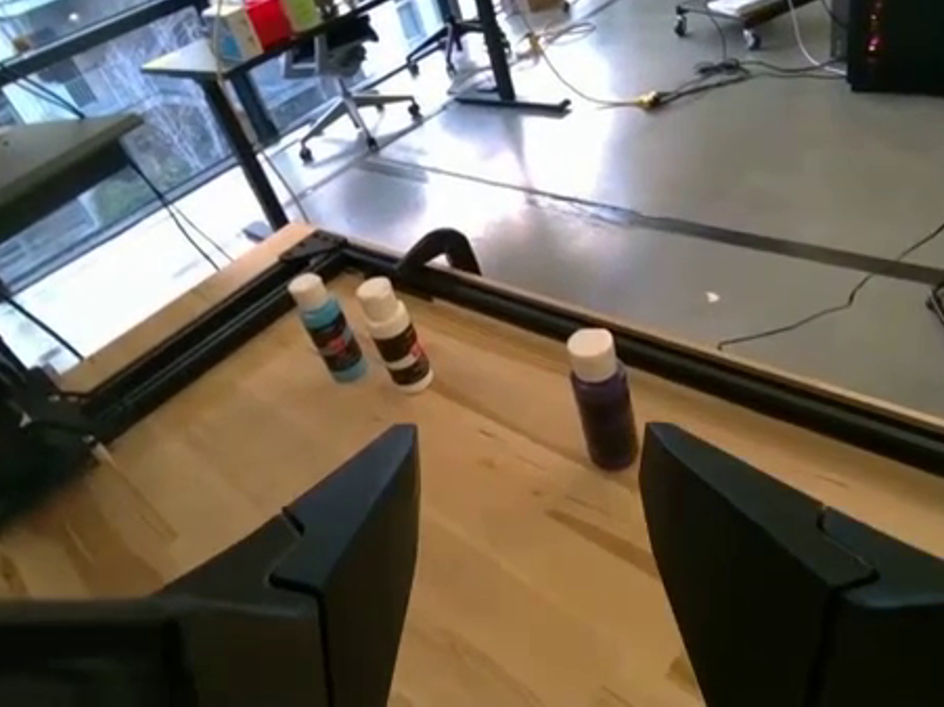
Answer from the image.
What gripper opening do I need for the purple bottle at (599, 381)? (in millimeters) About 33 millimeters.
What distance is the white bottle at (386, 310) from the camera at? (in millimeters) Roughly 518 millimeters from the viewpoint.
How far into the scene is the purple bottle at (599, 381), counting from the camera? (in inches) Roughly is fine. I'd say 16 inches.
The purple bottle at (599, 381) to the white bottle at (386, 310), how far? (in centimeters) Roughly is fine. Around 19 centimeters, point to point.
